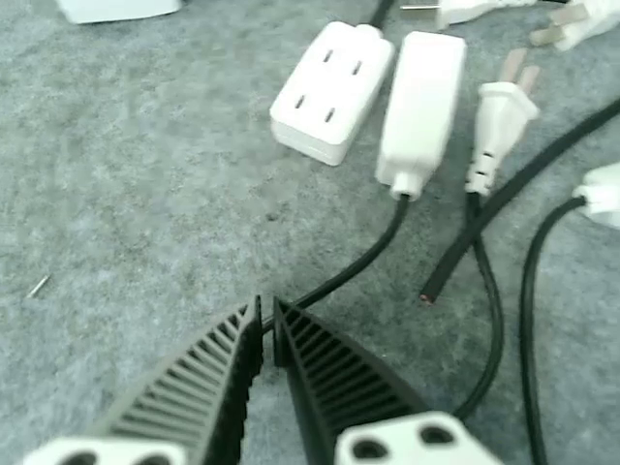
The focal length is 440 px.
Does the four-slot block at column 331, row 92 fall at a range of less than 7 centimetres from the camera?
Answer:
no
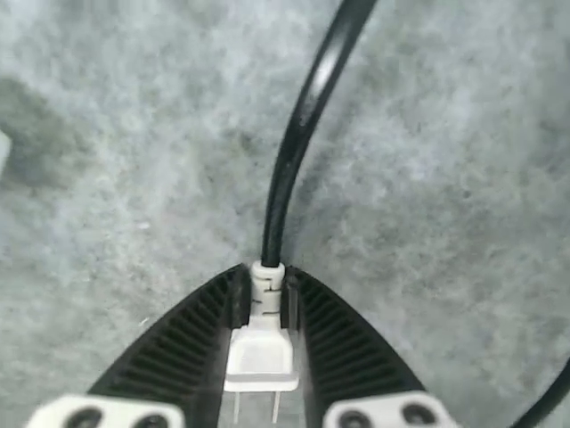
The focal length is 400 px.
Does pixel column 405, row 38 fall at a range of less than 20 centimetres from the camera?
Answer:
yes
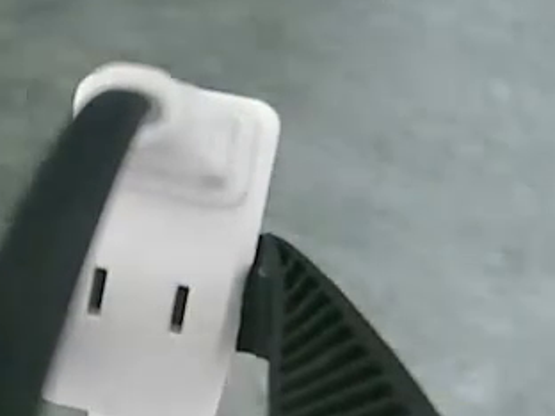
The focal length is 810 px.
Does pixel column 209, row 370 fall at a range of less than 30 centimetres from the camera?
Answer:
yes
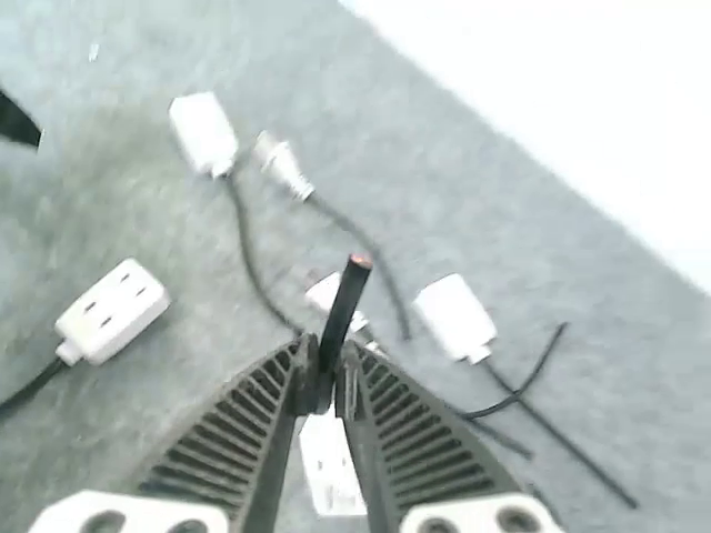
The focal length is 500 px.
Does pixel column 418, row 479 fall at a range of less than 16 centimetres from the camera?
Answer:
yes
